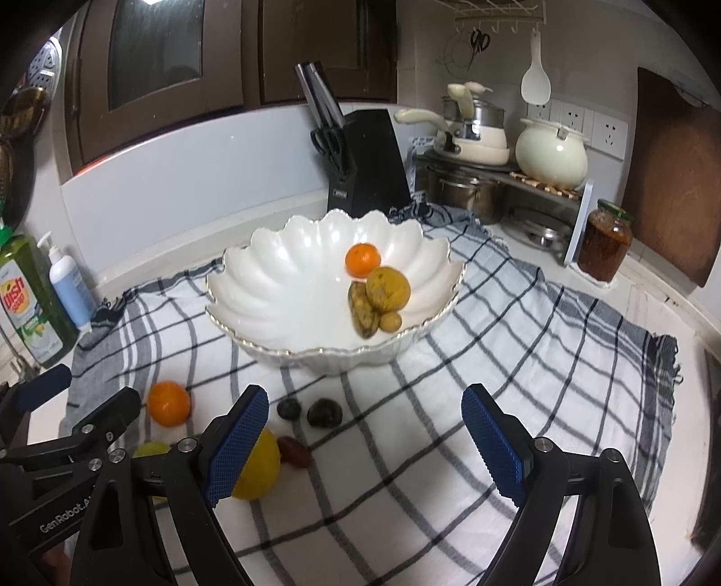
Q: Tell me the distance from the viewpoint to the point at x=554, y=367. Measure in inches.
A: About 10 inches
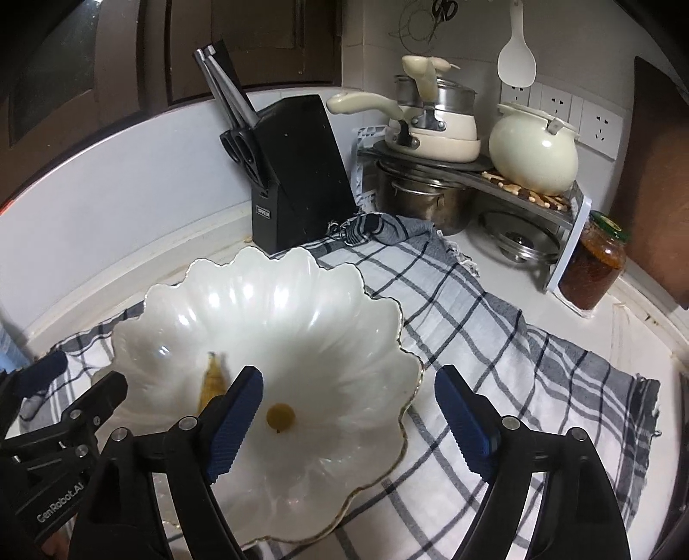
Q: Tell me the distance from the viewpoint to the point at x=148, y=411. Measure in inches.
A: About 7 inches
